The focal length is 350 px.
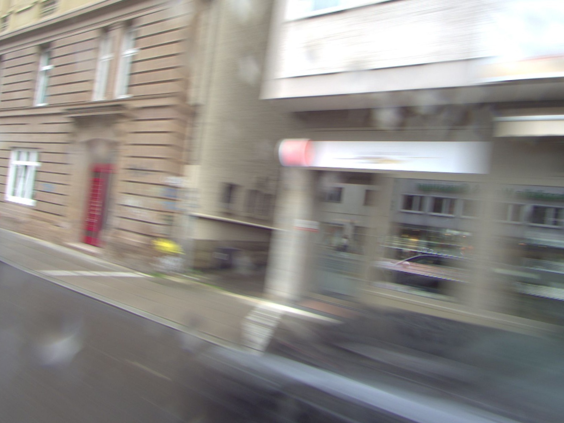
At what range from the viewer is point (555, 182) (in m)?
4.82

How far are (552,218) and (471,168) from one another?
6.82 meters

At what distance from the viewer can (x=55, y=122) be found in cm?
1028

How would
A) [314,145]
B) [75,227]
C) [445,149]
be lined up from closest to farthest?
[445,149]
[314,145]
[75,227]

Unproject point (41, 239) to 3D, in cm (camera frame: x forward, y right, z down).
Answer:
(985, -704, 80)

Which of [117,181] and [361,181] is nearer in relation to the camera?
[361,181]

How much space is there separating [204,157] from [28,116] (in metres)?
6.85

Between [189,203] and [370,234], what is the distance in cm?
430

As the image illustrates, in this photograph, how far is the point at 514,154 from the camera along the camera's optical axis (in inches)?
200

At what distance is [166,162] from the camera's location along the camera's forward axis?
779 cm

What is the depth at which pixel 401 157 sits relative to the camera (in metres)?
5.81

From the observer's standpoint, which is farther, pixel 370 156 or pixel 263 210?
pixel 263 210

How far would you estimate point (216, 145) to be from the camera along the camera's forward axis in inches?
364

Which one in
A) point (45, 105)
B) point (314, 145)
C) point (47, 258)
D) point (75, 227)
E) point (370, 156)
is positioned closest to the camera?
point (370, 156)

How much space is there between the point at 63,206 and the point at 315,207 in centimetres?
740

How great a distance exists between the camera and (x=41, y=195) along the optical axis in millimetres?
10340

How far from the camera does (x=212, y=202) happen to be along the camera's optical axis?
9355 millimetres

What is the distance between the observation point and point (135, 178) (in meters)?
8.18

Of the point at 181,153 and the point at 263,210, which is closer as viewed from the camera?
the point at 181,153

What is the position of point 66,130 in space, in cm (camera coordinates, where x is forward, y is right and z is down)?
(992, -629, -227)

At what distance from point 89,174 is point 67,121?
1.72m

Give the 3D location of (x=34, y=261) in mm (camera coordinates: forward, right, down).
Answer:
(7299, -5383, 1034)

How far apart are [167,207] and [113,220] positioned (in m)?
1.61
